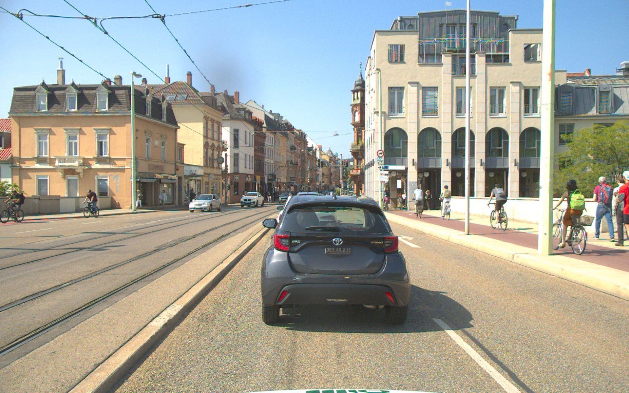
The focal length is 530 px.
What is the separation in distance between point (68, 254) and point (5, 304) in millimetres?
5971

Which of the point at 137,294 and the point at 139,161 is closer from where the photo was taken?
the point at 137,294

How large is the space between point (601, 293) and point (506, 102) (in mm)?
38876

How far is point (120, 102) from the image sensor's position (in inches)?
1854

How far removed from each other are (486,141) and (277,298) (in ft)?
139

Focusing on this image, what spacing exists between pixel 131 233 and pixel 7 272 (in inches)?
392

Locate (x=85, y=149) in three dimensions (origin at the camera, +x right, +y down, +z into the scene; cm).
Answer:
(-2099, -375, 4735)

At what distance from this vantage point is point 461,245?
53.6 feet

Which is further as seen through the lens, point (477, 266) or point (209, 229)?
point (209, 229)

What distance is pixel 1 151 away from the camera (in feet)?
160

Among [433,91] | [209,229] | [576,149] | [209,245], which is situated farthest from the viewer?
[433,91]

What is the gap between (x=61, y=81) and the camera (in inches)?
2136

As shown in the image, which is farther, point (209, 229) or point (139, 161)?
point (139, 161)

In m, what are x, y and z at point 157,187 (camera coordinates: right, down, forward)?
(-16.30, -0.52, 53.07)

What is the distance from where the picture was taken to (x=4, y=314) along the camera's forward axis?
252 inches

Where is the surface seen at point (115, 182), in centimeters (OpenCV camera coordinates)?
(-1813, -93, 4704)

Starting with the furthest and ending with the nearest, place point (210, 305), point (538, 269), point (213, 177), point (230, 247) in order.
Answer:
point (213, 177) → point (230, 247) → point (538, 269) → point (210, 305)

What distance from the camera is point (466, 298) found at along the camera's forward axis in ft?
26.1

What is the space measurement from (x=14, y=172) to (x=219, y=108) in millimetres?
30421

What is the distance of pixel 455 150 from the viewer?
45328mm

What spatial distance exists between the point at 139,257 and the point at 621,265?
1028 centimetres

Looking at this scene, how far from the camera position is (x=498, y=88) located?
4498 cm

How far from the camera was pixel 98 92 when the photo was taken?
46.9m
